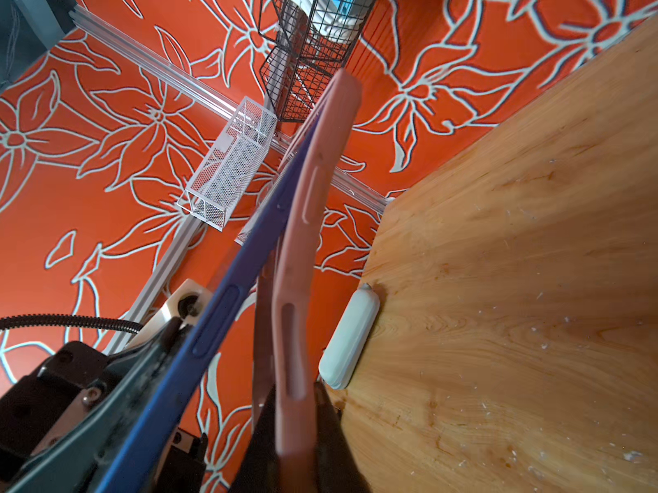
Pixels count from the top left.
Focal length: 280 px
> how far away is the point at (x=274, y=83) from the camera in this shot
about 22.9 inches
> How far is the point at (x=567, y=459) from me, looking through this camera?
about 8.5 inches
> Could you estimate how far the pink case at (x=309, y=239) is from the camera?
about 3.0 inches
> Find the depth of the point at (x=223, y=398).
about 23.2 inches
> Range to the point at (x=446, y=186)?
about 21.5 inches
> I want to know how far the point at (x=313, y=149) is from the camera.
about 3.2 inches
